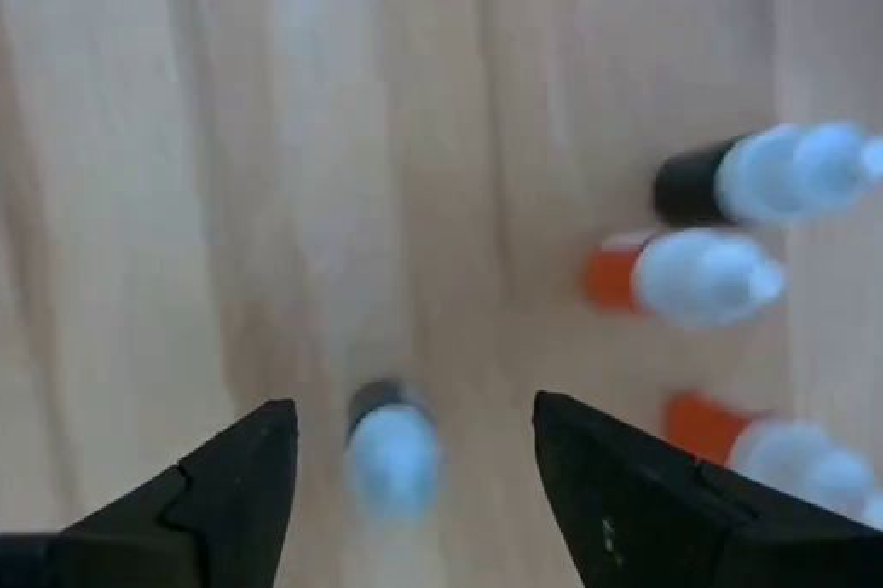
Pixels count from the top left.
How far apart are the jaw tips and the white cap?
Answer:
1.4 cm.
